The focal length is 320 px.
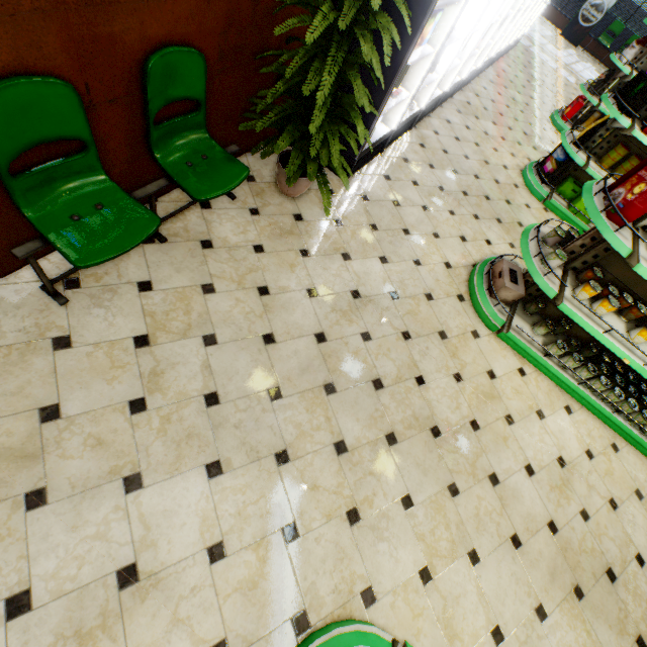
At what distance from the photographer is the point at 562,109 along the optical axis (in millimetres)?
7766

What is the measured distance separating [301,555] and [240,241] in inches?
95.4

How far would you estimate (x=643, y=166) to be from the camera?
8.43 ft

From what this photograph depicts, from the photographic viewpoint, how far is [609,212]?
2.59 meters

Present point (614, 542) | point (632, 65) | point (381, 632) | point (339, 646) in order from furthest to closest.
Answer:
point (632, 65), point (614, 542), point (381, 632), point (339, 646)

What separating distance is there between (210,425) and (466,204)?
4.34m

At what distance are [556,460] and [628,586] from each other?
3.40 feet

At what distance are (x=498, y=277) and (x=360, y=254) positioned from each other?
155cm

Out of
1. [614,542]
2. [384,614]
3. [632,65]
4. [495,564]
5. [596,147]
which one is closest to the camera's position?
[384,614]

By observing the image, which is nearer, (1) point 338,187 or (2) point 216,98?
(2) point 216,98

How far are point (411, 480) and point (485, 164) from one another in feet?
17.0

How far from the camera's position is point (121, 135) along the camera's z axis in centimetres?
211

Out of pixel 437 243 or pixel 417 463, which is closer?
pixel 417 463

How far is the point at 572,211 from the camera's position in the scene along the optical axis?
527 centimetres

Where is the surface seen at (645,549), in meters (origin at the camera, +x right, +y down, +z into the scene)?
(2.93, 2.05, 2.94)

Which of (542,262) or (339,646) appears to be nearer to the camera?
(339,646)

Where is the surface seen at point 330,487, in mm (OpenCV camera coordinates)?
(45, 1131, 2227)

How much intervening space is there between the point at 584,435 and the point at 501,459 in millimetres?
1227

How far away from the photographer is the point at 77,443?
1.85 m

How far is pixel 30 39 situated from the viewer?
1.44 m

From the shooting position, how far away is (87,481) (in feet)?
5.89

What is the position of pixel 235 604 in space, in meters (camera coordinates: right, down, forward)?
(-0.49, 1.55, 1.78)

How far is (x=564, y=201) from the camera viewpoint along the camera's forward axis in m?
5.39
